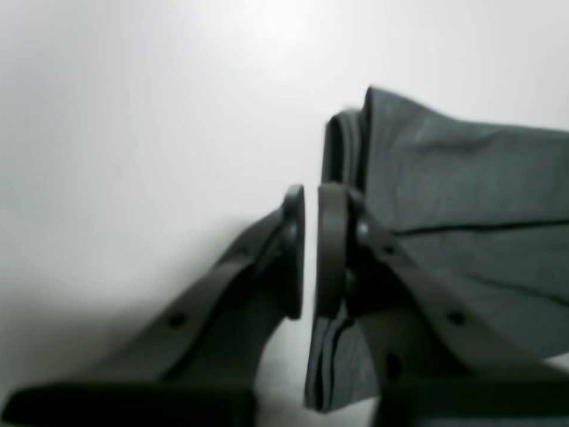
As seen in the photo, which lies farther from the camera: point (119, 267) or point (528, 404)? Farther: point (119, 267)
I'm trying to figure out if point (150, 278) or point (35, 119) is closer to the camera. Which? Point (35, 119), by the look of it.
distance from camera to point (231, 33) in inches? About 5.5 inches.
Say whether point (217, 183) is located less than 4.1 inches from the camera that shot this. no
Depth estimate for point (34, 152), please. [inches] 5.6 inches.
